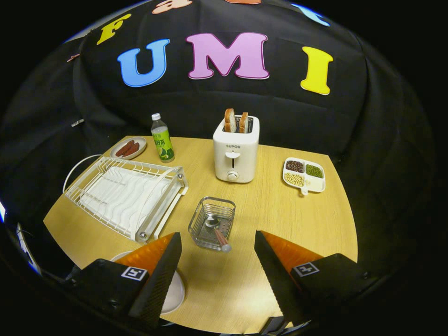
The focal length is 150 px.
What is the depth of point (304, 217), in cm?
33.0
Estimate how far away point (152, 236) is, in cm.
31.2
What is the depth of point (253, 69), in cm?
47.2
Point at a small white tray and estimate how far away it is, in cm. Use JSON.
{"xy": [314, 183], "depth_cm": 40.4}
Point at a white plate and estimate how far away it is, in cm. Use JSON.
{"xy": [138, 139], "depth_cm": 70.0}
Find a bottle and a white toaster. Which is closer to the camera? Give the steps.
Bottle: pixel (159, 129), depth: about 46.0 cm
White toaster: pixel (235, 145), depth: about 35.6 cm
Compare the depths: 35.6 < 46.0
Closer: white toaster
